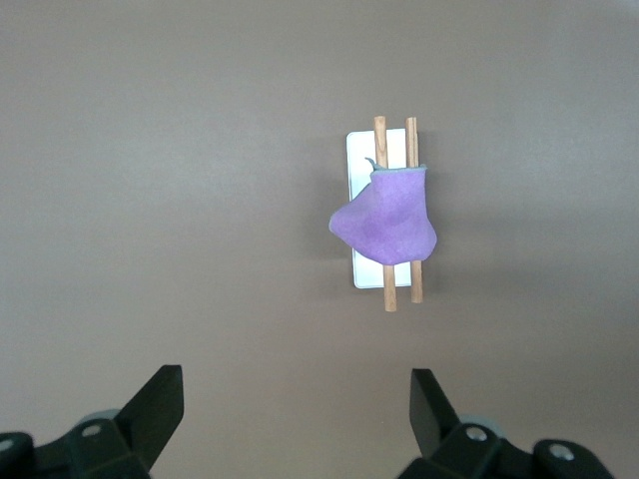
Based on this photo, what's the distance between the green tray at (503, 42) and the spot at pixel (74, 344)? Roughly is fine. I'd need a view that shows the green tray, and this one doesn't.
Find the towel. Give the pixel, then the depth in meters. (384, 225), 0.47 metres
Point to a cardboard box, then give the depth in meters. I can't tell, because I don't see any cardboard box.
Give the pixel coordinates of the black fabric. This photo doesn't show any black fabric.
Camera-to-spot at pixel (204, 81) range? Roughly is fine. Somewhere near 0.59 metres.
